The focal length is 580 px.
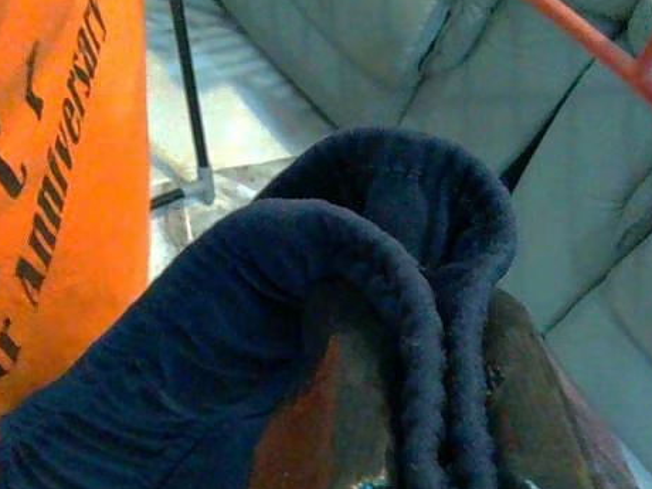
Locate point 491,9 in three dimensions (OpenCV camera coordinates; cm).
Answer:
(22.8, -32.4, 78.3)

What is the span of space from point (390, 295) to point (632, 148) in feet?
2.467

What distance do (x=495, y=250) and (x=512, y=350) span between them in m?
0.018

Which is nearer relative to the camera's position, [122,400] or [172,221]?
[122,400]

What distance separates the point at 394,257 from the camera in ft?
0.238

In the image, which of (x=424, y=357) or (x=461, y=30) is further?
(x=461, y=30)

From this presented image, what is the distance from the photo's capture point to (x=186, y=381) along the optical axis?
0.371ft

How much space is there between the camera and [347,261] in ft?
0.262

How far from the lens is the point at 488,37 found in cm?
81.4

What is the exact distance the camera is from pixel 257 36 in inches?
46.39

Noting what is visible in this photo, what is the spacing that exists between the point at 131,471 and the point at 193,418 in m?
0.027

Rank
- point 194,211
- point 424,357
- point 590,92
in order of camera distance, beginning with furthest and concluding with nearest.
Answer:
point 194,211 > point 590,92 > point 424,357

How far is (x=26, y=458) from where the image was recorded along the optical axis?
14.4 centimetres

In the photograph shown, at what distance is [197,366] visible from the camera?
4.35 inches

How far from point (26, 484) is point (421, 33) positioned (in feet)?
2.648

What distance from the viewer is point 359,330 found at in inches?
2.78

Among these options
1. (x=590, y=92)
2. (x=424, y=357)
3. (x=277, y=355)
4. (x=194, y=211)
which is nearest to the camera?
(x=424, y=357)

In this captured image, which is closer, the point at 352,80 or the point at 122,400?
the point at 122,400

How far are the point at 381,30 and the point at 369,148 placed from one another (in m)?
0.840

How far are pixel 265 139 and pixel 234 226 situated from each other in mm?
1042

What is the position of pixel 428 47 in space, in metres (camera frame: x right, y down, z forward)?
(0.155, -0.294, 0.857)

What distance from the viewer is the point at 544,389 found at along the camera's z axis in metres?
0.062

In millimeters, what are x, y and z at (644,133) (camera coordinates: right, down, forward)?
(395, -138, 682)
